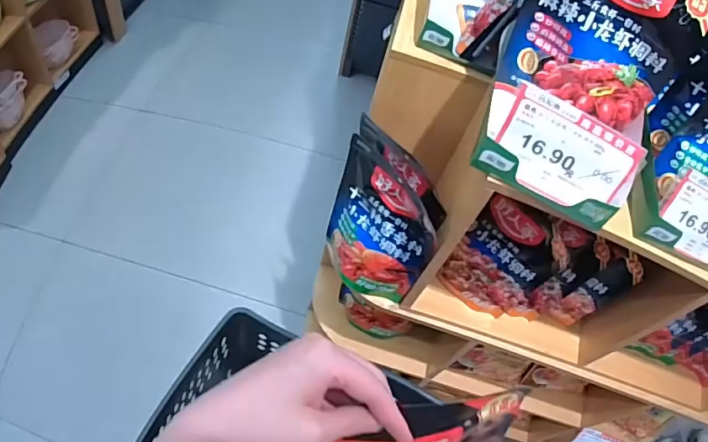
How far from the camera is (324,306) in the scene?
46.34 inches

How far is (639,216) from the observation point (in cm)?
55.5

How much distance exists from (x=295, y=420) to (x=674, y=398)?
3.266ft

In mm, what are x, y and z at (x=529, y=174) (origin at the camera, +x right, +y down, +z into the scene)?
(184, -55, 524)

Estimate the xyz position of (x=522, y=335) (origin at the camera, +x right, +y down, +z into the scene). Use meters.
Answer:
(0.304, 0.194, 0.878)

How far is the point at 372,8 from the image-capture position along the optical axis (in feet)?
6.571

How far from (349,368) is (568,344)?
0.733m

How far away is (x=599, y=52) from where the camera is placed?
19.92 inches

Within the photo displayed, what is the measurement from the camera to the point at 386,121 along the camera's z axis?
0.779 metres

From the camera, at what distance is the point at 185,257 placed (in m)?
1.641

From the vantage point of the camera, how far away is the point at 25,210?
5.394 ft

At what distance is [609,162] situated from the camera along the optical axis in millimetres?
493

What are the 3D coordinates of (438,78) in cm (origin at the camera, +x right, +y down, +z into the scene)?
(11.7, -20.2, 69.8)

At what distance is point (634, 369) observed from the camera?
90.4cm
